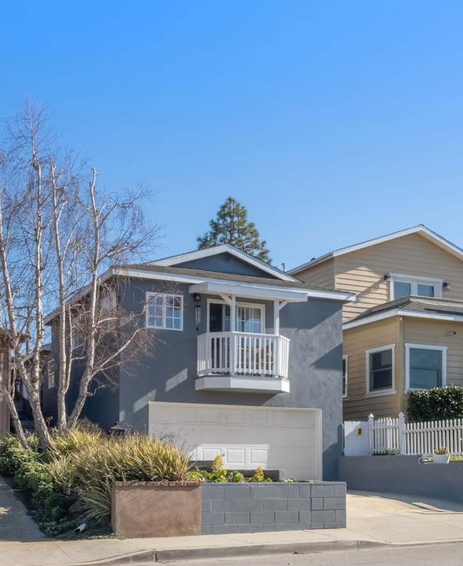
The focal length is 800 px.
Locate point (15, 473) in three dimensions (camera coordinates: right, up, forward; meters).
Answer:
(-4.40, -3.88, 16.36)

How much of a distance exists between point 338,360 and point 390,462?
11.6ft

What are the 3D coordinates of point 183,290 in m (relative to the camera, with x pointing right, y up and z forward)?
(-1.23, -0.19, 20.38)

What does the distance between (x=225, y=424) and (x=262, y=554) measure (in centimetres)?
863

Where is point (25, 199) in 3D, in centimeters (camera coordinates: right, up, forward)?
(-433, 175, 1698)

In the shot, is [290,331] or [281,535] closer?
[281,535]

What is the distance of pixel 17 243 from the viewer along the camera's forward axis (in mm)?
17133

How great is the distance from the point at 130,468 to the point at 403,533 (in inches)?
190

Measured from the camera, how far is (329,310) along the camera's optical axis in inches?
882

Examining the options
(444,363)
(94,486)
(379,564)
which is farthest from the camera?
(444,363)

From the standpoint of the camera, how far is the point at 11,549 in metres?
11.6

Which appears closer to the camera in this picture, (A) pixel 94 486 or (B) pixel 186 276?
(A) pixel 94 486

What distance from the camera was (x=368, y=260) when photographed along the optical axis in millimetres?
27218

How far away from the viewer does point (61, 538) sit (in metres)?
12.5

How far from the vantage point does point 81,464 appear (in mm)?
13883

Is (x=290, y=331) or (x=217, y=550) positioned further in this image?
(x=290, y=331)

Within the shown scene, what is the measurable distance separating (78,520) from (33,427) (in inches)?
417

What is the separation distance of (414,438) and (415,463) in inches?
31.4

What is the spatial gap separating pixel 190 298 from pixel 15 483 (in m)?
6.60

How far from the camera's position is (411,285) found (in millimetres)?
27906

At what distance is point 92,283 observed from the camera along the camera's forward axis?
17.7 m

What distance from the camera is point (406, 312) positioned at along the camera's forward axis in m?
22.7

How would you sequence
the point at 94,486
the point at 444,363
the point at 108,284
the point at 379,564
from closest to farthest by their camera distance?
the point at 379,564 → the point at 94,486 → the point at 108,284 → the point at 444,363
